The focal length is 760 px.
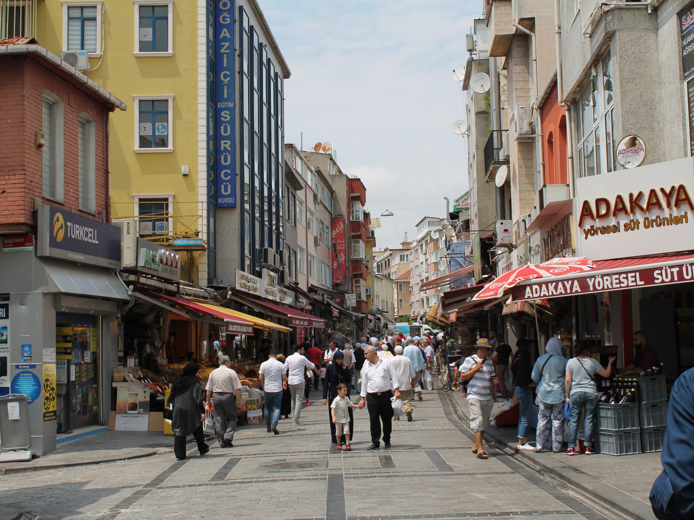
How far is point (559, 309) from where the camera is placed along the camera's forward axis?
18.4m

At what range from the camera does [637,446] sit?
36.9 feet

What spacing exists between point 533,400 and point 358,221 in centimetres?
5485

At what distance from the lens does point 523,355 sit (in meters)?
14.7

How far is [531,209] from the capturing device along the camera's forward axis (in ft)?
76.7

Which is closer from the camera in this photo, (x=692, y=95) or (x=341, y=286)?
(x=692, y=95)

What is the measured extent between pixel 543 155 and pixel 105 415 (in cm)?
1304

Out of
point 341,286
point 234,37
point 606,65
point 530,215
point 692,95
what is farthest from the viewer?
point 341,286

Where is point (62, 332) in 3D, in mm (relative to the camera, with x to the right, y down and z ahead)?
(-5592, 1424, 14731)

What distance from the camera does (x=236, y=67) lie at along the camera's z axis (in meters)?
28.2

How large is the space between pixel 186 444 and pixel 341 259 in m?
47.9

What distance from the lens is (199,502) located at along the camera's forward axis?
29.3ft

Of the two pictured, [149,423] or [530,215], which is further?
[530,215]

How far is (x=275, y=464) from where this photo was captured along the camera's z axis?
11.7m

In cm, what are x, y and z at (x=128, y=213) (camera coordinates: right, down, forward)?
(-759, -162, 2612)

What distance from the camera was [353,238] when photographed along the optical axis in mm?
68708

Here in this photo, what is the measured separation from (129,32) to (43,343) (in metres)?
16.5

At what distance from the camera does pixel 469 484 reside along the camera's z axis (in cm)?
958

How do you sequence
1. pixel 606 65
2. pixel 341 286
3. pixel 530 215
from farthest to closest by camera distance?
pixel 341 286 → pixel 530 215 → pixel 606 65

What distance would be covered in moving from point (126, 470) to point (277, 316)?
1573 centimetres

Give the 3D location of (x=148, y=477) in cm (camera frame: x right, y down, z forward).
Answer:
(-291, 319, 1102)

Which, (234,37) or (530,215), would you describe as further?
(234,37)

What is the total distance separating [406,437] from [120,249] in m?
7.42
